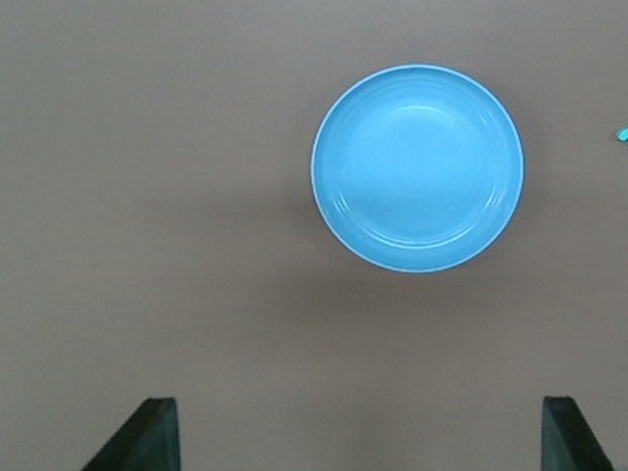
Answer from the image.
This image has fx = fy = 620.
The gap from the gripper tips to the blue plate at (415, 169) is around 43.4 centimetres.
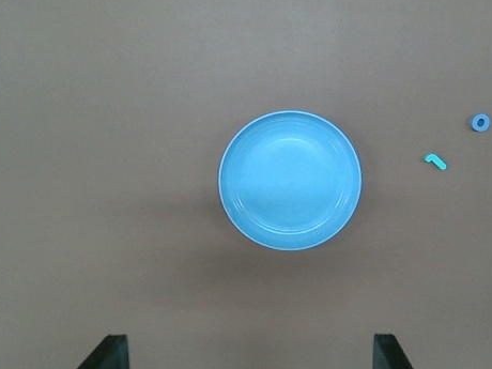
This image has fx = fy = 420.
The gap from the gripper tips to the blue plate at (289, 180) is around 43.4 centimetres.
